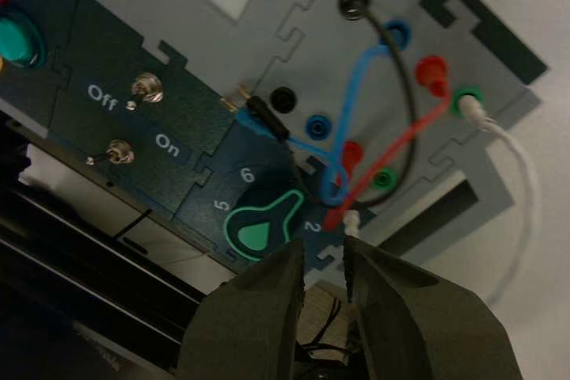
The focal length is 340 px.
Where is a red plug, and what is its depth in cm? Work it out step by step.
Position in the image: (432, 66)
Endpoints: (416, 77), (447, 76)
Apparent size = √((447 - 416)² + (77 - 76)²) = 31 px
True size ≈ 1.3 cm
Depth = focal length · true size / apparent size = 340 · 1.3 / 31 = 14.3 cm
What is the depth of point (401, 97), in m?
0.162
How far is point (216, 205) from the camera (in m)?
0.224
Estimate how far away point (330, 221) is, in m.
0.211
